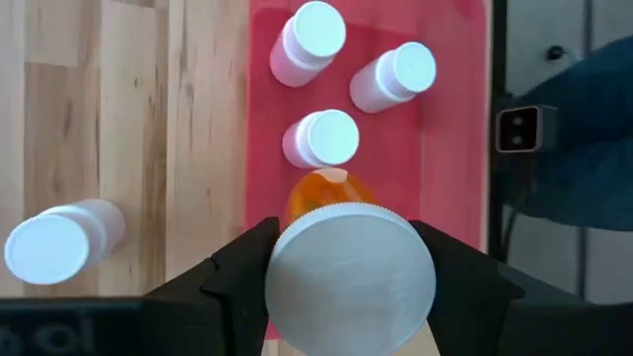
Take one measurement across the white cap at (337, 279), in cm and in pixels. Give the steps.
Real size: about 4.4 cm
Edges: (266, 279), (434, 279)
Size in the image = 434 - 266 = 168 px
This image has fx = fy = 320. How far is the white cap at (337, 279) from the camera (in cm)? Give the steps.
Distance from the camera = focal length * real size / size in the image = 320 * 4.4 / 168 = 8.4 cm
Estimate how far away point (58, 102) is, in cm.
21.8
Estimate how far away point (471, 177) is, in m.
0.265
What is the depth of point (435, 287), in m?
0.088
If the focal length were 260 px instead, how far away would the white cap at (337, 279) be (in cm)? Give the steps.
Distance from the camera = focal length * real size / size in the image = 260 * 4.4 / 168 = 6.8 cm
